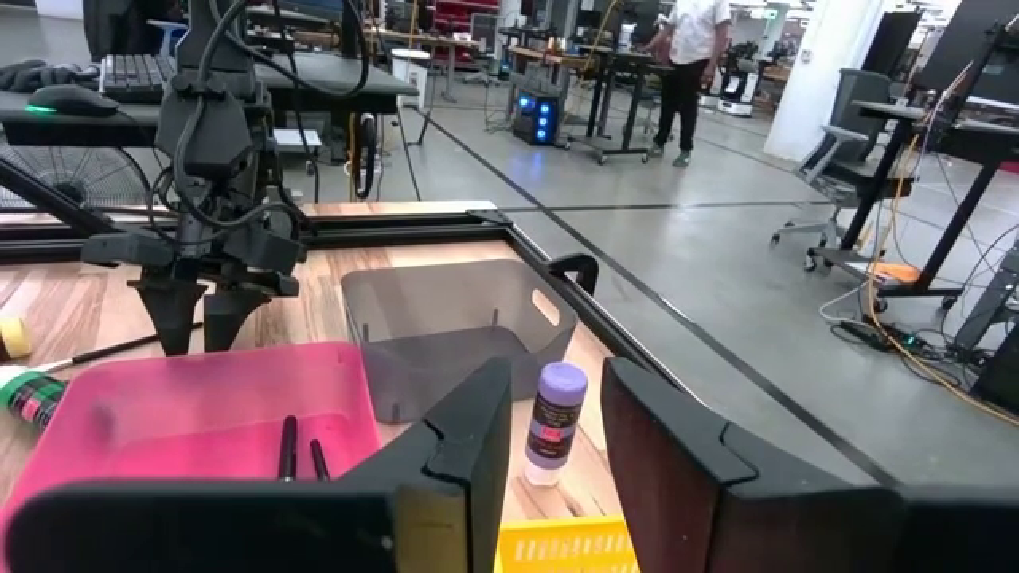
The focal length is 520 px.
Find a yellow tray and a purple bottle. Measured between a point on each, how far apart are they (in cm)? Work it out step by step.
Yellow tray: pixel (550, 546), depth ≈ 30.6 cm
Purple bottle: pixel (564, 381), depth ≈ 35.8 cm
Difference across the image ≈ 9.0 cm
Depth difference = 35.8 − 30.6 = 5.2 cm
Straight-line distance = √(difference across the image² + depth difference²) = √(9.0² + 5.2²) = 10.4 cm
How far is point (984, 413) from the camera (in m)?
2.15
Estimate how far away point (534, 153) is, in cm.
489.4
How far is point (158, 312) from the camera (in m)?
0.43
